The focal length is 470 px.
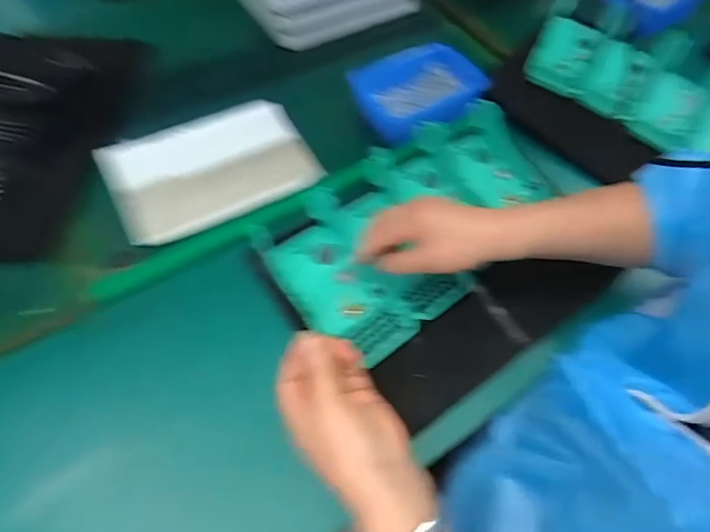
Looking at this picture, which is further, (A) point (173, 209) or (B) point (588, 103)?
(B) point (588, 103)

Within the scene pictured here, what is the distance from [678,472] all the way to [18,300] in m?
0.530

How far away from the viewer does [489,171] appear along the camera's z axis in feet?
1.792

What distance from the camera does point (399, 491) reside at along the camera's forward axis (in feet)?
1.047

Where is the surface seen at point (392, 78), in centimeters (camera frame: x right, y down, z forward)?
(5.1, -24.8, 59.6)

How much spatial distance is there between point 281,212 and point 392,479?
0.941 feet

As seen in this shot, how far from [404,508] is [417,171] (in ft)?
1.154

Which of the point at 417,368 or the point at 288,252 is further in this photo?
the point at 288,252

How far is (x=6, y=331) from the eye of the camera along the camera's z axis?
0.469 metres

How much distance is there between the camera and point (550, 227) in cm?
37.7

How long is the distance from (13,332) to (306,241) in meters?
0.272

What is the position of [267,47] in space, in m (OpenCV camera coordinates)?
(-0.122, -0.311, 0.660)

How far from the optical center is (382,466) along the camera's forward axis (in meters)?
0.325

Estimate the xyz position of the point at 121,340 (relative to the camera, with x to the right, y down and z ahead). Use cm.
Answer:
(-22.7, 7.1, 49.9)

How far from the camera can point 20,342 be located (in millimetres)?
471

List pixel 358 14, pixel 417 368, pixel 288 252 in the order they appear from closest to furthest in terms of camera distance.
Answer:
pixel 417 368 → pixel 288 252 → pixel 358 14

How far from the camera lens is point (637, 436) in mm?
211

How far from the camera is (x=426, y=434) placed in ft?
1.364

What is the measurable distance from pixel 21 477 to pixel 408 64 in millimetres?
588

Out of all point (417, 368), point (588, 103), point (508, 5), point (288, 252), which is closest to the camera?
point (417, 368)

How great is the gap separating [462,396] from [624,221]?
0.696ft

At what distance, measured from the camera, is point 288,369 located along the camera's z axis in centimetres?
37.7

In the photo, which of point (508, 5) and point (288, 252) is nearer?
point (288, 252)
